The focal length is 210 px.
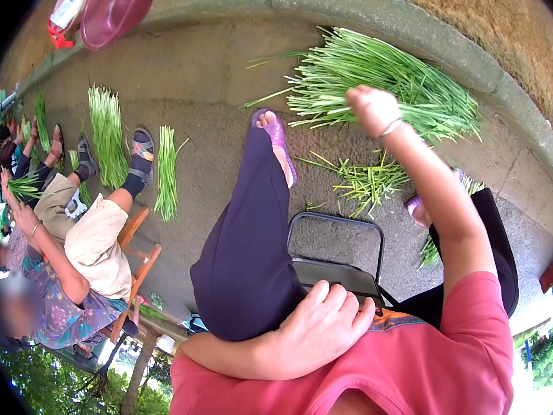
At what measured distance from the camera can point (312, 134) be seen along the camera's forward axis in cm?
53.5

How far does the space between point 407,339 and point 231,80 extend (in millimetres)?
631

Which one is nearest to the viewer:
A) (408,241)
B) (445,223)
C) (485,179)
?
(445,223)

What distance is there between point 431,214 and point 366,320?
7.24 inches

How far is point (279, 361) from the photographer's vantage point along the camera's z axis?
170 millimetres

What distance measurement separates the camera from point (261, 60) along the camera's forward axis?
0.44 meters

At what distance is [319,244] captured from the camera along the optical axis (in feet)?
2.47

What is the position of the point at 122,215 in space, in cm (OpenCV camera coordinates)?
(-47.9, 2.4, 53.4)

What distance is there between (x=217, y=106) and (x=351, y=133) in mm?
371

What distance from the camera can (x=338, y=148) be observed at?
0.54 meters

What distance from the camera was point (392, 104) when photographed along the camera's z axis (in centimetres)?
27.4

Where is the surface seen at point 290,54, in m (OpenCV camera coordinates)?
(0.027, -0.369, 0.415)

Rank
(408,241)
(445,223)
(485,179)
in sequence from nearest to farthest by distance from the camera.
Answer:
(445,223) → (485,179) → (408,241)

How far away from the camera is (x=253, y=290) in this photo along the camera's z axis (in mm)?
204

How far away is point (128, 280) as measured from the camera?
625 mm

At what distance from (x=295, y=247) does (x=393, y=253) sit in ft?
1.26

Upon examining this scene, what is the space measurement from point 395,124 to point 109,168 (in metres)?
1.01

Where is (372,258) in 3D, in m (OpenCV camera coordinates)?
(0.368, 0.196, 0.747)

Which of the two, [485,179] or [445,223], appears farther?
[485,179]

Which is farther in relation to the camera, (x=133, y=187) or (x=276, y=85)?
(x=133, y=187)

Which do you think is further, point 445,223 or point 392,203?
point 392,203

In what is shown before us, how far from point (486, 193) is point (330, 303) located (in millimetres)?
416

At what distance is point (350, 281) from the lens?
541 millimetres
